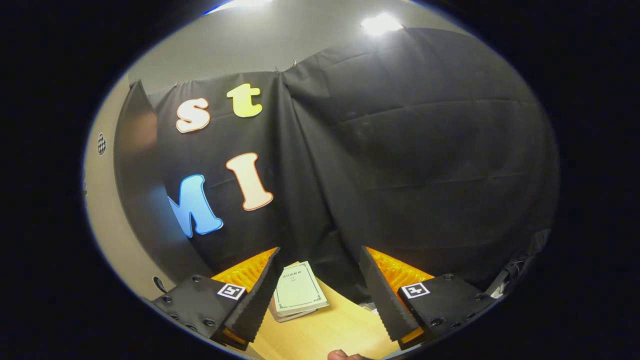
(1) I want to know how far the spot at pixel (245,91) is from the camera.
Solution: It's 67.2 cm away.
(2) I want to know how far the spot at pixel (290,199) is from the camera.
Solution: It's 76.7 cm away.
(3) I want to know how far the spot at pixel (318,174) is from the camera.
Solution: It's 76.5 cm away.
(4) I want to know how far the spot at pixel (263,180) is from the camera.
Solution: It's 71.1 cm away.
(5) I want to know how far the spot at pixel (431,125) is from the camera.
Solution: It's 44.5 cm away.
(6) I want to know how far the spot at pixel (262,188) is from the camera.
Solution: It's 70.5 cm away.
